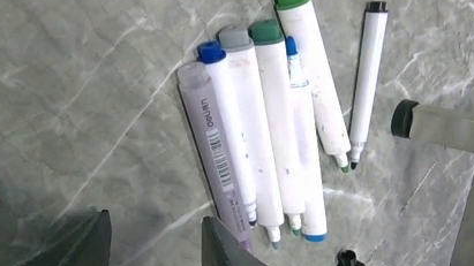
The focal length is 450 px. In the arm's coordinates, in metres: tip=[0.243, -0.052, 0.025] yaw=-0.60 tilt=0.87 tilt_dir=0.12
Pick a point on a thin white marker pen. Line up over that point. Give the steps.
Thin white marker pen: at (376, 13)
Spot straight below the gripper: (125, 207)
Offset right in the picture ≈ 0.139 m
Offset up in the picture ≈ 0.066 m
Picture right, in the arm's axes = (cos(yaw), sin(yaw)) = (cos(-0.60), sin(-0.60)) = (0.825, -0.565)
Picture up, in the arm's axes = (-sin(yaw), cos(yaw)) = (0.565, 0.825)
Move = offset right × picture right + offset up × picture up = 0.139 × (0.825, -0.565) + 0.066 × (0.565, 0.825) = (0.152, -0.024) m
Target = tip + move = (0.243, -0.052) + (0.152, -0.024) = (0.395, -0.076) m
Distance to move = √(0.152² + (-0.024)²) = 0.154 m
Lined up before the move (within 0.02 m)? 0.154 ≥ 0.02, so no
